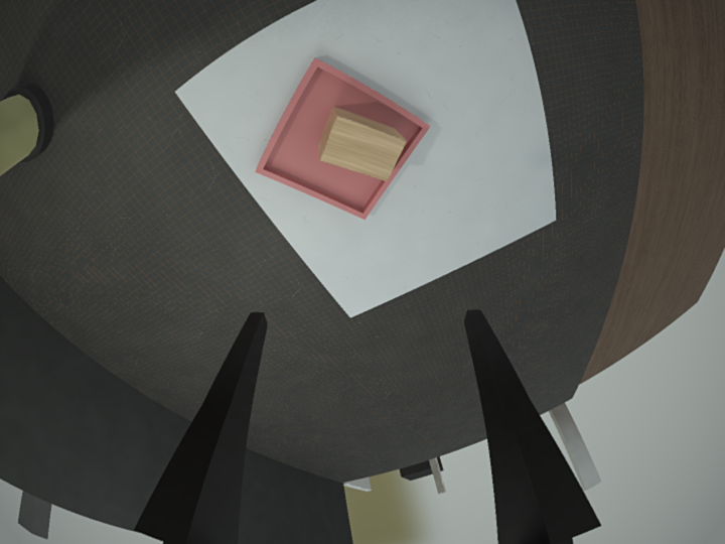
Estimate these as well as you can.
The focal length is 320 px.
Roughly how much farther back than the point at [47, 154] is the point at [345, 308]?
about 0.231 m
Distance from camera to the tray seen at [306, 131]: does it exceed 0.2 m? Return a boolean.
true
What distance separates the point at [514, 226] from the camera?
about 0.401 m
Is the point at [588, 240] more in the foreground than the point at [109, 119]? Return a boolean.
false
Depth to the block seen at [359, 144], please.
about 0.256 m
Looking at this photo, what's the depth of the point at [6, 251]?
about 0.268 m
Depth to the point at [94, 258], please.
about 0.320 m
